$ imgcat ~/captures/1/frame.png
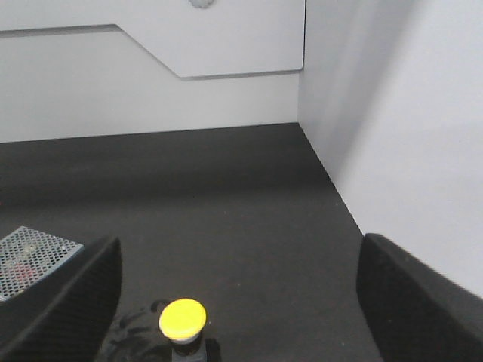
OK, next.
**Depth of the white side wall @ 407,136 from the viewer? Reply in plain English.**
The distance from the camera to the white side wall @ 407,136 is 37.3 cm.

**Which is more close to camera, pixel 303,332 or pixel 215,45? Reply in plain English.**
Weighing pixel 303,332 against pixel 215,45 for camera distance, the nearer is pixel 303,332.

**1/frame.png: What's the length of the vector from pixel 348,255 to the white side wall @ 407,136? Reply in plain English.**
Going straight from pixel 348,255 to the white side wall @ 407,136 covers 17.6 cm.

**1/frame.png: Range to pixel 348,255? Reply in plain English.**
Pixel 348,255 lies at roughly 47.4 cm from the camera.

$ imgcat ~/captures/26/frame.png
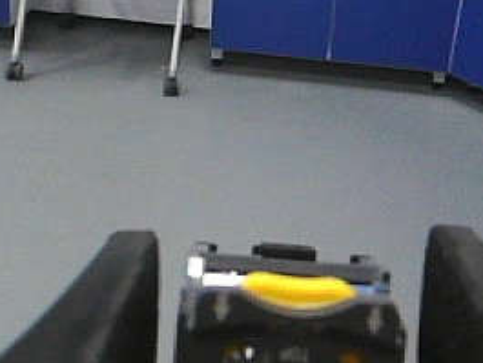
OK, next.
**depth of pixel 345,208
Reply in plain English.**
Pixel 345,208 has a depth from the camera of 223.9 cm.

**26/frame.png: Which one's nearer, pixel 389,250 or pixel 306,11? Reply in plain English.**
Of pixel 389,250 and pixel 306,11, nearest the camera position is pixel 389,250.

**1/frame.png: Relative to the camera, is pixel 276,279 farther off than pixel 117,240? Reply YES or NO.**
YES.

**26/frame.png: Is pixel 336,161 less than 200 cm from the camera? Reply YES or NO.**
NO.

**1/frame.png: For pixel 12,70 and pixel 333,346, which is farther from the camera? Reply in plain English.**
Comparing pixel 12,70 with pixel 333,346, the object at greater depth is pixel 12,70.

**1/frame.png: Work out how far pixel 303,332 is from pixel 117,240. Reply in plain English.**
The direct distance between pixel 303,332 and pixel 117,240 works out to 31.8 cm.

